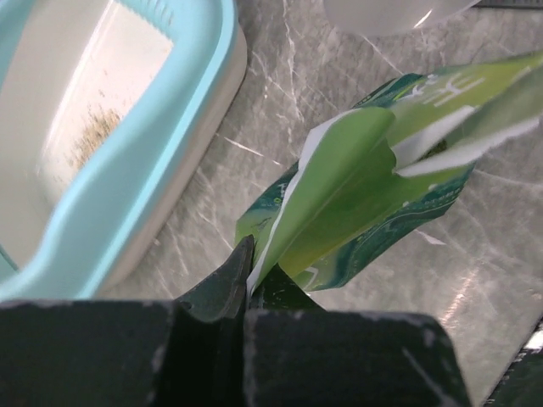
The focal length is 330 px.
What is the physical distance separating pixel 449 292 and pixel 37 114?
638 mm

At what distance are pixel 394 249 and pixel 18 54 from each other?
1.868 ft

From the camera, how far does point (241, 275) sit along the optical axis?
0.322ft

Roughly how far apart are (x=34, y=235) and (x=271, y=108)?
424mm

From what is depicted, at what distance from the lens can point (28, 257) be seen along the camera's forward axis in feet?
1.55

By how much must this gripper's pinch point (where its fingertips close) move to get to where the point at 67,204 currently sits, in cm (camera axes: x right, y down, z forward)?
(-19.5, -1.9, 17.6)

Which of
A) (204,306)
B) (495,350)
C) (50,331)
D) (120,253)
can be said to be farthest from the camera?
(120,253)

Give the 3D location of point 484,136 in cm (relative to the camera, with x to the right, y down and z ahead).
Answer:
(9.0, -2.9, 13.9)

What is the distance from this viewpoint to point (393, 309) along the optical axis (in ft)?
1.19

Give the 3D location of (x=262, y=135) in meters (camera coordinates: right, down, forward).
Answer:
(-0.010, -0.089, 0.419)

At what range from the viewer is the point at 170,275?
0.48 meters

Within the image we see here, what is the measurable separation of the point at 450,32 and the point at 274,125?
0.689 ft

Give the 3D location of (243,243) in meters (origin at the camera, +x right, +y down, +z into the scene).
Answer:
(-0.011, 0.015, 0.133)

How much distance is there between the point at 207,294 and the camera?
0.08 metres

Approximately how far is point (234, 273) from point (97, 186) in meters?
0.28

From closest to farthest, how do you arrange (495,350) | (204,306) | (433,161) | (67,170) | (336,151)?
(204,306)
(336,151)
(433,161)
(495,350)
(67,170)

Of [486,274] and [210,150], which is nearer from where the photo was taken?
[486,274]

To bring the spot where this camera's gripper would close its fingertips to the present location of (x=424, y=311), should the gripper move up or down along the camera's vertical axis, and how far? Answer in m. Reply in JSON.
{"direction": "down", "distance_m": 0.095}

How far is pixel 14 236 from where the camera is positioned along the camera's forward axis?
49.4 centimetres

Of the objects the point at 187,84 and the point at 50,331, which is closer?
the point at 50,331

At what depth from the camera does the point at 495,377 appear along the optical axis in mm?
326

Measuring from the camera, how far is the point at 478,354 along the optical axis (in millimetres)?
331

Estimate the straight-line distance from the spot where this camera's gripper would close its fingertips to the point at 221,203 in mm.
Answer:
301

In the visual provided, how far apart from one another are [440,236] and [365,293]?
0.334 feet

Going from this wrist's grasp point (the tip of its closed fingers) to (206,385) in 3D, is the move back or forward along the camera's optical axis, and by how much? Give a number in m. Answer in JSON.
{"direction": "back", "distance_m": 0.094}

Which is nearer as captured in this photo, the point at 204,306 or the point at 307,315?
the point at 307,315

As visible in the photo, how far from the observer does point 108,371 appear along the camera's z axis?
30mm
